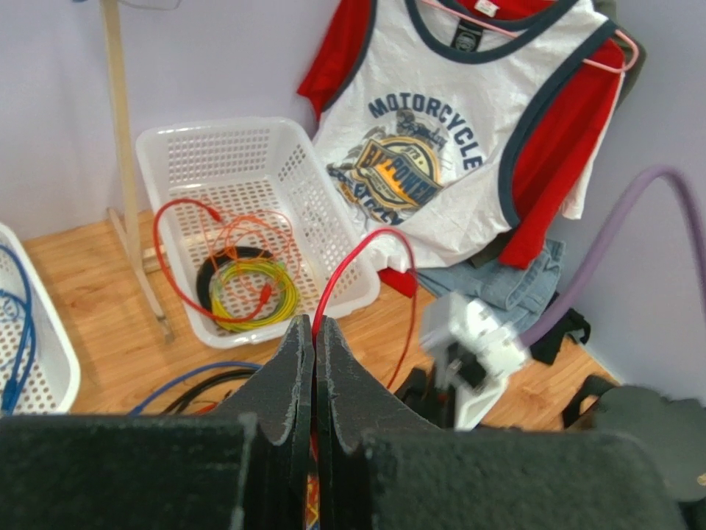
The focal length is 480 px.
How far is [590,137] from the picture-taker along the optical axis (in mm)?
637

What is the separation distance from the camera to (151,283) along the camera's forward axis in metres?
0.69

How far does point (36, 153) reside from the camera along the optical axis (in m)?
0.61

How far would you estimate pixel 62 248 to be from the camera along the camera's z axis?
698 millimetres

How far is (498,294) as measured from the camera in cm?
78.1

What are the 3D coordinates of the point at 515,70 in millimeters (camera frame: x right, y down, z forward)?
(213, -256, 646)

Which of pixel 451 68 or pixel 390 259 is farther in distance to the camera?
pixel 390 259

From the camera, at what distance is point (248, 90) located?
756mm

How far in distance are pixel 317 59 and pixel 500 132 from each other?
1.068ft

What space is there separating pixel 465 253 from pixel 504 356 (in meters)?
0.51

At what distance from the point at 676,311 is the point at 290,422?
827mm

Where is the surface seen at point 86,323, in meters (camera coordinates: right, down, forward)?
(-0.365, 0.080, 0.624)

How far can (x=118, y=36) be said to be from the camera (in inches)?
17.40

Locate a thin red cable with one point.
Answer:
(361, 246)

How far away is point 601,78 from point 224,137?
1.708 ft

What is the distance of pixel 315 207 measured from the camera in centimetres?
76.9

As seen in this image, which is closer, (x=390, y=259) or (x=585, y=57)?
(x=585, y=57)

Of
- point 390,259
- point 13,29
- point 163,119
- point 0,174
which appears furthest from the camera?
point 390,259
